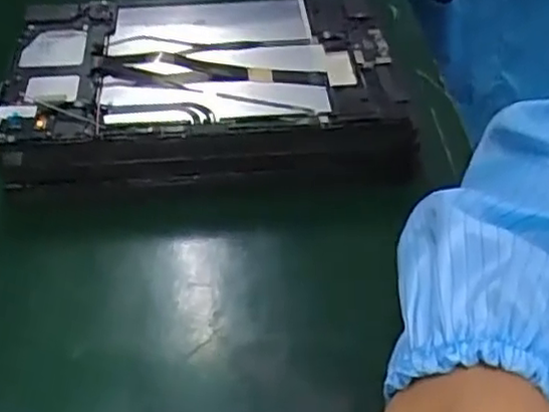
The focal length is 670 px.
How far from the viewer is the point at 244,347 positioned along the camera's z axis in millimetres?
336

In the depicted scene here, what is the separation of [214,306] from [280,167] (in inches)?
3.67

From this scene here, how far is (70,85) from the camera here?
1.320 ft

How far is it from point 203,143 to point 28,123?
0.338 feet

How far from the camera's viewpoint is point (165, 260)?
377 millimetres

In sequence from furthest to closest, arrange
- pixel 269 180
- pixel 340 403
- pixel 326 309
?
pixel 269 180 → pixel 326 309 → pixel 340 403

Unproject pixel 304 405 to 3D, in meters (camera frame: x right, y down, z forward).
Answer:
(0.014, 0.093, 0.318)

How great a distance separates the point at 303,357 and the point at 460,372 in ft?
0.394

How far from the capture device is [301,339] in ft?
1.110

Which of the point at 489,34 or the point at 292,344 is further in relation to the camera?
the point at 489,34

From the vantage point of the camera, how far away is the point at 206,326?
1.123 ft

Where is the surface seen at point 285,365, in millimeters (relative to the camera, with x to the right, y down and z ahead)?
(5, 78, 331)

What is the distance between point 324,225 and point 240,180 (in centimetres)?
6.0

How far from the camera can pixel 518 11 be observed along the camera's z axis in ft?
2.872

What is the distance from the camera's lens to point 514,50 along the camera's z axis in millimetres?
944

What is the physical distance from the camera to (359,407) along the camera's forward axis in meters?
0.314

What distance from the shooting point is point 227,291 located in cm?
35.2

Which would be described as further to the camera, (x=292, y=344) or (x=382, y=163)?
(x=382, y=163)

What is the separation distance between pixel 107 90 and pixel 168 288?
0.449 ft

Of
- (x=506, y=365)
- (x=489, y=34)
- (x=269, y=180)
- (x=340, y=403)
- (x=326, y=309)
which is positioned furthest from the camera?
(x=489, y=34)

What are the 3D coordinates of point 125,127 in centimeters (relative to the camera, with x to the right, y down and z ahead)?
(-8.4, -4.5, 37.5)

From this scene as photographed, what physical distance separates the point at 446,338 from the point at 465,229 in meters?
0.041

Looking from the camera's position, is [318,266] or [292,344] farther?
[318,266]
